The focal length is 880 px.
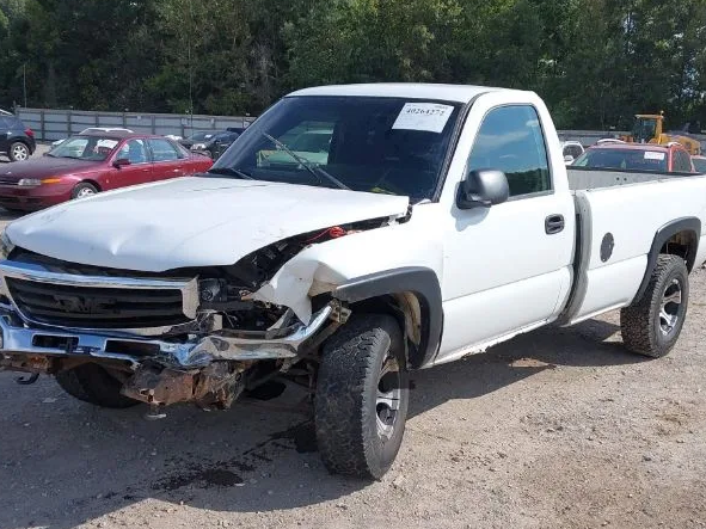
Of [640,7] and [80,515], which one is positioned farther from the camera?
[640,7]

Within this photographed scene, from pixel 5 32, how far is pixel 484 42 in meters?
36.1

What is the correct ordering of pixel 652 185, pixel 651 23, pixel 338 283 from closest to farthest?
pixel 338 283
pixel 652 185
pixel 651 23

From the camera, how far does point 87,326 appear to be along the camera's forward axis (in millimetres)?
4379

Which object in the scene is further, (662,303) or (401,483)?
(662,303)

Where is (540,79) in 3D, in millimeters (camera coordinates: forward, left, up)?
(49999, -10683, 10535)

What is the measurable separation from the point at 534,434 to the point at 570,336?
2.76m

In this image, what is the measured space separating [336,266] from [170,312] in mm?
815

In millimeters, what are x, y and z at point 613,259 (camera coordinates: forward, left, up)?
(6405, -1925, 37)

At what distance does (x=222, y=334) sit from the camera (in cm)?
414

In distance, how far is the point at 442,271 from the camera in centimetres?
490

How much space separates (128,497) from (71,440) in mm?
928

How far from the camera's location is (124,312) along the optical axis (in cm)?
428

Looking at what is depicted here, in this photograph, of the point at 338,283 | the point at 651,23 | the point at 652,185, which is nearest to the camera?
the point at 338,283

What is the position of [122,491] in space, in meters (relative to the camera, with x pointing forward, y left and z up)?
(4.67, 1.21, -1.20)

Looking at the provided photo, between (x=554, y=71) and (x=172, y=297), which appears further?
(x=554, y=71)

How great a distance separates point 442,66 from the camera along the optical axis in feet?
168

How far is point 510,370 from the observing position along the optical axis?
6.96 metres

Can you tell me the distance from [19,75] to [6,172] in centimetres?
5229

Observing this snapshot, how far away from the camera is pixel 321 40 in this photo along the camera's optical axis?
5366 cm

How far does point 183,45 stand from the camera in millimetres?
56378

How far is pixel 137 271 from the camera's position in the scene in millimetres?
4160

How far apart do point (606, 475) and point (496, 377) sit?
73.6 inches
